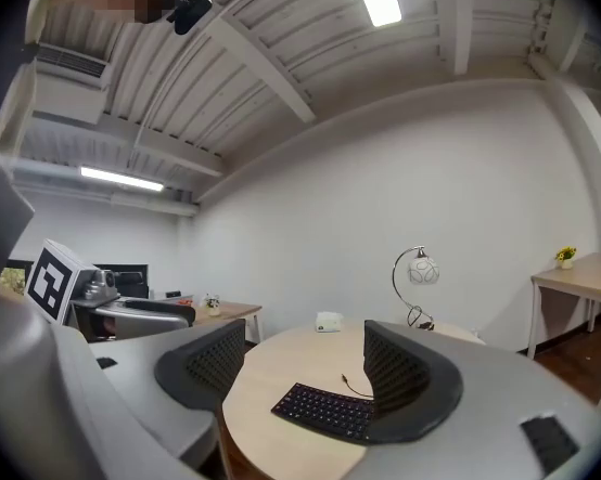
farther item, point column 264, row 183 vs point column 375, row 258: point column 264, row 183
further back: point column 208, row 301 or point column 450, row 242: point column 208, row 301
distance from camera to point column 186, row 187: 310 cm
point column 391, row 256 z distance from camera: 127 cm
spatial distance point column 264, row 183 to point column 208, row 301: 153 cm
point column 444, row 285 depth from viewpoint: 102 cm
